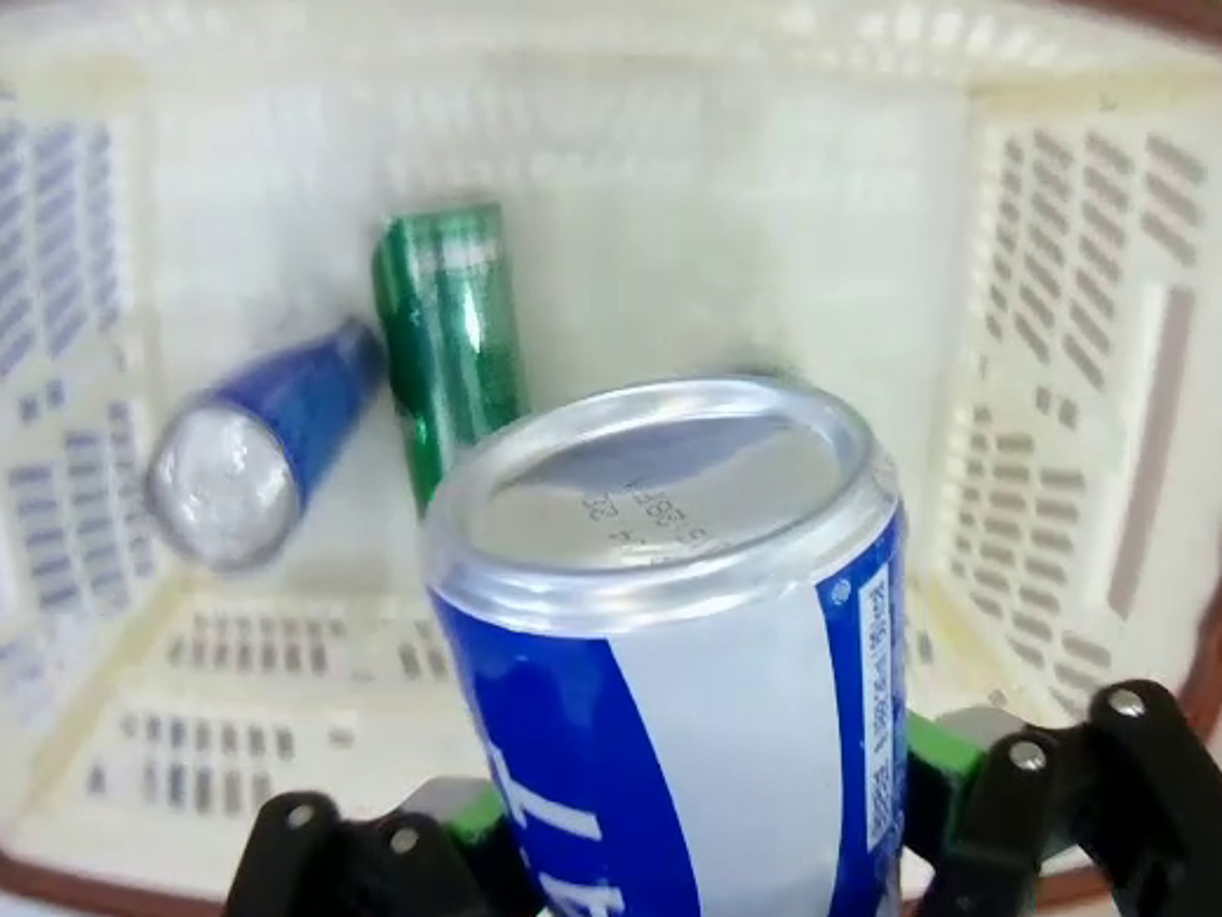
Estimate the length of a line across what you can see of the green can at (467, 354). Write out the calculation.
Actual span ~ 4.8 cm
Endpoints: (389, 366), (515, 348)
Span in pixels = sqrt((515 - 389)**2 + (366 - 348)**2) = 127 px
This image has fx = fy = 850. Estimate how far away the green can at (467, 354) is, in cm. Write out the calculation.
Depth = focal length * actual span / span in pixels = 850 * 4.8 / 127 = 32.1 cm
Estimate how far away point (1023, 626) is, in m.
0.30
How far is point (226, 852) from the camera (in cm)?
21.7
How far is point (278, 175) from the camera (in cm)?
31.9
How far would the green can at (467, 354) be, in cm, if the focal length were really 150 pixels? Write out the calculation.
Depth = focal length * actual span / span in pixels = 150 * 4.8 / 127 = 5.7 cm
